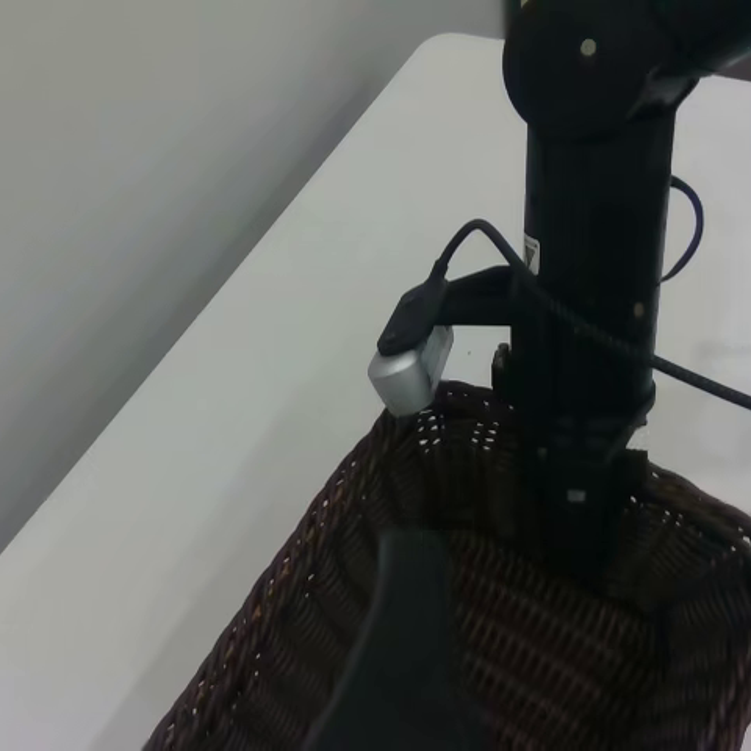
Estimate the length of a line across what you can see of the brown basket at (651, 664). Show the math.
True size ≈ 18.2 cm
Edge pixels: (470, 387), (470, 695)
Size in the image = 695 - 387 = 308 px
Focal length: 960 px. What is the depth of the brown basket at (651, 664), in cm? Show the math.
Distance from the camera = focal length * true size / size in the image = 960 * 18.2 / 308 = 56.7 cm
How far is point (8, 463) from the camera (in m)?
0.769
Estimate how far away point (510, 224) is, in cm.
76.5
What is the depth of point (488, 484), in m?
0.580
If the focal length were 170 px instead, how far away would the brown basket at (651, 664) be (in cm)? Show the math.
Distance from the camera = focal length * true size / size in the image = 170 * 18.2 / 308 = 10.0 cm
